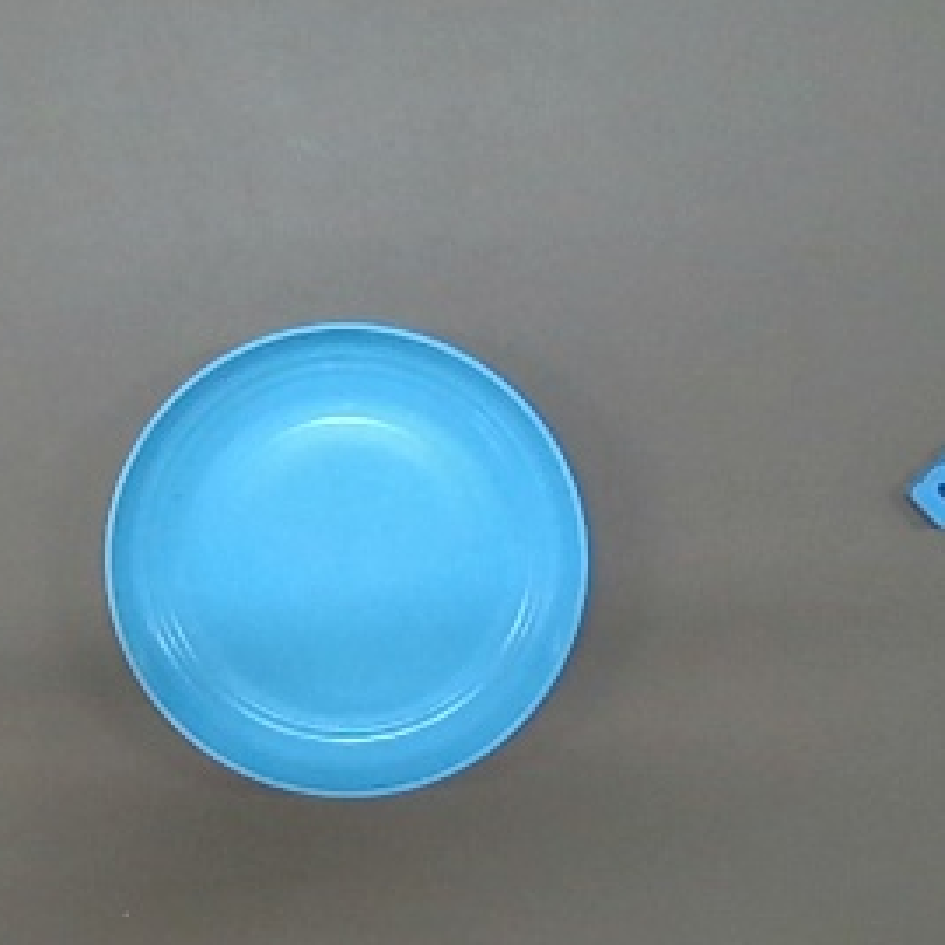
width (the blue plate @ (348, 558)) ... 19.7 cm
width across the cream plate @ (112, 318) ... No cream plate visible
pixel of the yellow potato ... Can't see any yellow potato
